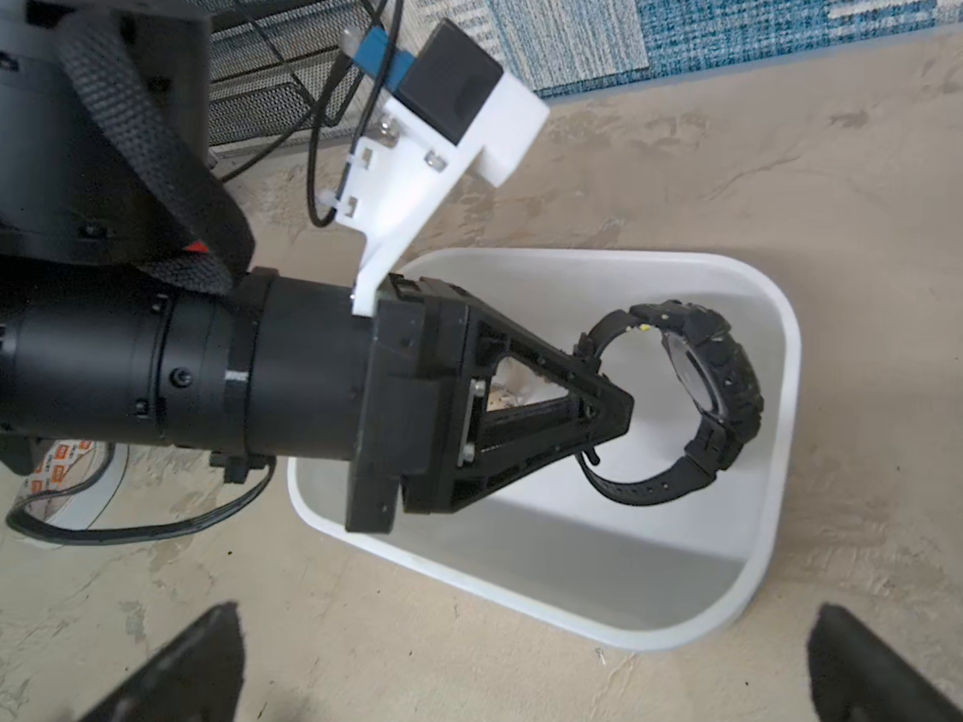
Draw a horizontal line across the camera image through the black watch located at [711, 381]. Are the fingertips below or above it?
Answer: Below
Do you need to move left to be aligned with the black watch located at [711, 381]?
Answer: No
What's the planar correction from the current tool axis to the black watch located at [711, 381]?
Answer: 0.070 metres to the right, 0.031 metres down
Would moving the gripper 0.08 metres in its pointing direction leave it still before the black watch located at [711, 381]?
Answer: Yes
